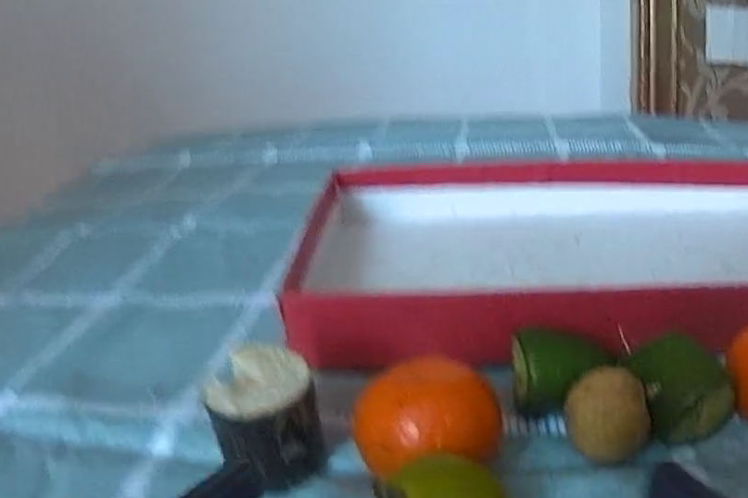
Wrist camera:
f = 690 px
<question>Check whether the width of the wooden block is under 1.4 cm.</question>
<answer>no</answer>
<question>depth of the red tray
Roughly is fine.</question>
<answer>approximately 25 cm</answer>
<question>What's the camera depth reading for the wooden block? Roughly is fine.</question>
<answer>approximately 19 cm</answer>
